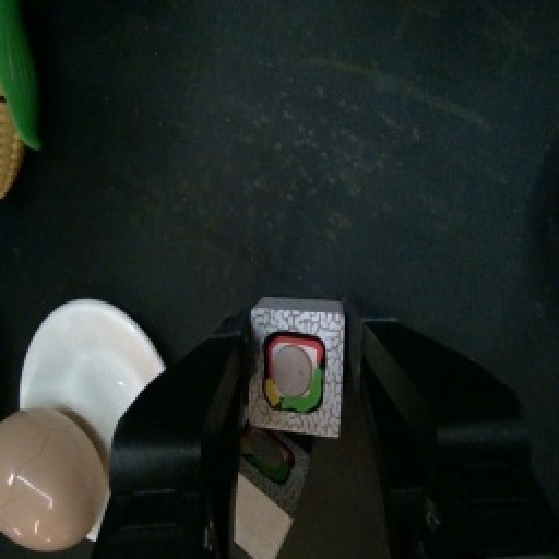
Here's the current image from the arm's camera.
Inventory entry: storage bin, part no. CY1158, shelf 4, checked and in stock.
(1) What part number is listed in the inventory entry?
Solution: The part number listed is CY1158.
(2) please estimate depth for the black table seen at (415,151)
Solution: Maybe 0.135 m.
(3) how far is it the spot at pixel (490,252) to the black table seen at (415,151)
Solution: That's roughly 0.040 m.
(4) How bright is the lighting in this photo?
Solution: Fairly dim
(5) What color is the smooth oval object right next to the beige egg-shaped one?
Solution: White
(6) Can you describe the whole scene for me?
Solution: A black gripper is holding a small patterned block with a red, yellow and green design over a dark surface. To the left are a shiny white oval object and a glossy beige egg-shaped object with a crack-like line. Part of something yellow with a green leaf shape shows at the upper left edge.
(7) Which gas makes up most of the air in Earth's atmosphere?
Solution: Nitrogen
(8) Tell me how far into the scene the spot at pixel (260,522) sits, measured from the camera.
Solution: The camera is 0.127 m from the spot at pixel (260,522).
(9) What depth would a depth sensor at the camera report for the spot at pixel (149,167)?
Solution: About 0.170 m.
